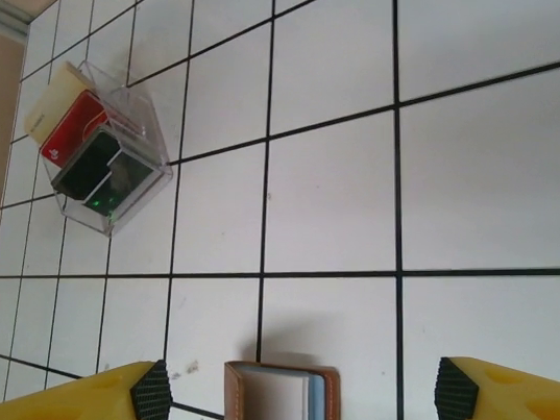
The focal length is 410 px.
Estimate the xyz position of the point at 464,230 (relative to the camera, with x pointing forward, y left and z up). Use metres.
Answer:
(0.208, -0.095, -0.011)

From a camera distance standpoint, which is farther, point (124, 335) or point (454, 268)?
point (124, 335)

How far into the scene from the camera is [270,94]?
1.032 ft

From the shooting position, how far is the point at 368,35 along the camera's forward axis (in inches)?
10.57

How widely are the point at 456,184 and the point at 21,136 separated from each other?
620 millimetres

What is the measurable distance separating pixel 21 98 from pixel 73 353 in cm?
42.3

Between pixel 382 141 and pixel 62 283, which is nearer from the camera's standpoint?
pixel 382 141

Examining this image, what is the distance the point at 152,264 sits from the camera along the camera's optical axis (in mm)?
364

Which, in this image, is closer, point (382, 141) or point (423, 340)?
point (423, 340)

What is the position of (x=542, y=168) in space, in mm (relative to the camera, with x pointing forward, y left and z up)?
(192, -125, 20)

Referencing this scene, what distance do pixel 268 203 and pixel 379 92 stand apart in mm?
105

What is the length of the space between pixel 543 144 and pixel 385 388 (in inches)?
5.82

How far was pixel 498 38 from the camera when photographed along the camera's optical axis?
21.7 centimetres

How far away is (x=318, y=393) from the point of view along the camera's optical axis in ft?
0.748

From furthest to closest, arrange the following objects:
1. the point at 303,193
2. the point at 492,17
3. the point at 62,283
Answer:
the point at 62,283
the point at 303,193
the point at 492,17

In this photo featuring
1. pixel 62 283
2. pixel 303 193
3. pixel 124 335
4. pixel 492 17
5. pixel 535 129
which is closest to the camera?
pixel 535 129

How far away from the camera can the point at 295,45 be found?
12.07 inches

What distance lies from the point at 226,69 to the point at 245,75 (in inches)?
0.98

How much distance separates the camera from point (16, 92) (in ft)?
2.296

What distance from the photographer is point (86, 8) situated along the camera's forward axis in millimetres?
549

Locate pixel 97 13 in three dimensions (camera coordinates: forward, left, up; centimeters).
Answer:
(52.5, 22.6, 24.4)

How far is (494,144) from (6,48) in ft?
2.603

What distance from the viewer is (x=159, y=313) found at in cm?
34.7
